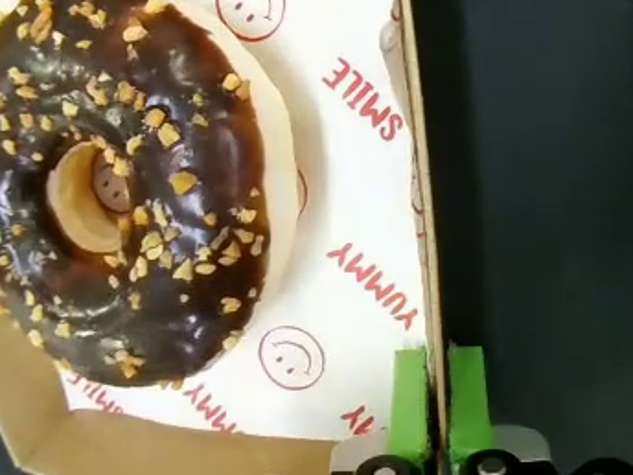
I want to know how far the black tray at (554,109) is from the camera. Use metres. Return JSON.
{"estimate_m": 0.134}
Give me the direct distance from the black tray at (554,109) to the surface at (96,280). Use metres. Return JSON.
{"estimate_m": 0.105}
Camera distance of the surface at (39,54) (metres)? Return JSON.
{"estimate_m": 0.126}
